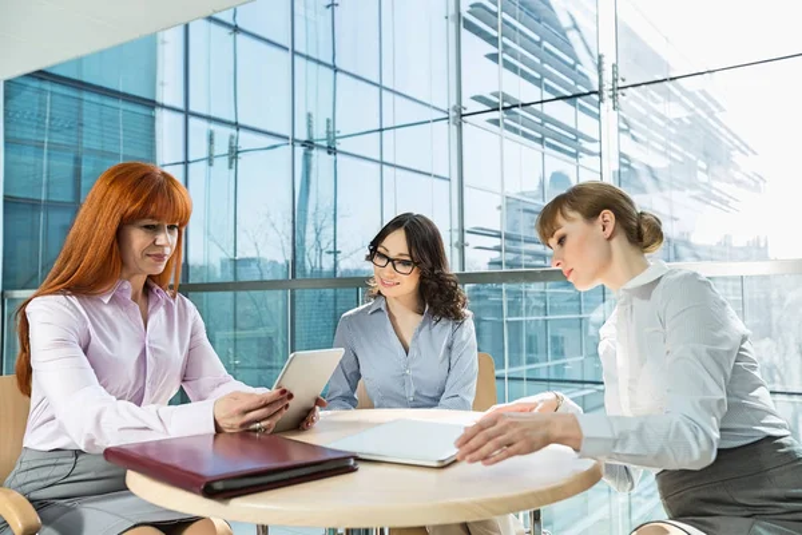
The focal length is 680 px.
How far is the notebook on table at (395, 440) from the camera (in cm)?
131.2
